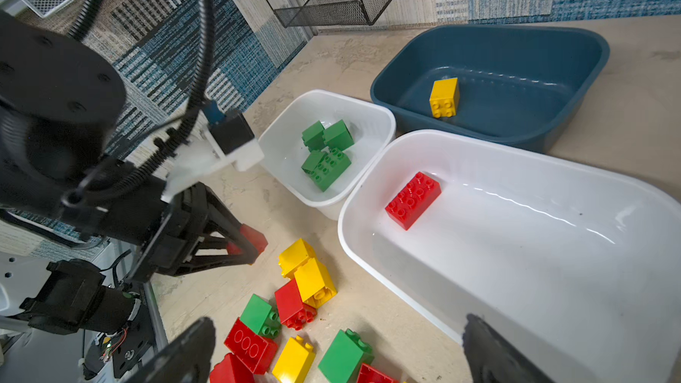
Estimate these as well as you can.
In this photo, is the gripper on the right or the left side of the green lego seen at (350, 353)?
left
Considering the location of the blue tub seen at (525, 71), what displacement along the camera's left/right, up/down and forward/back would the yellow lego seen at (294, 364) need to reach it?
0.293 m to the right, 0.323 m up, 0.061 m forward
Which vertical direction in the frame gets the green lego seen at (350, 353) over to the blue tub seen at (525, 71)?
up
